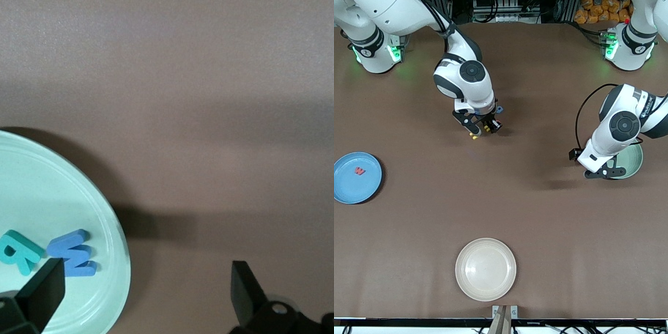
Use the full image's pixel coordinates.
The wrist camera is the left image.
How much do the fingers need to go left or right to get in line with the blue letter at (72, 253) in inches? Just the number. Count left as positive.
2.4

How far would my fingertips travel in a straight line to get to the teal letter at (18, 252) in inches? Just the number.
4.6

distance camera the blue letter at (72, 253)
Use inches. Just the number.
8.5

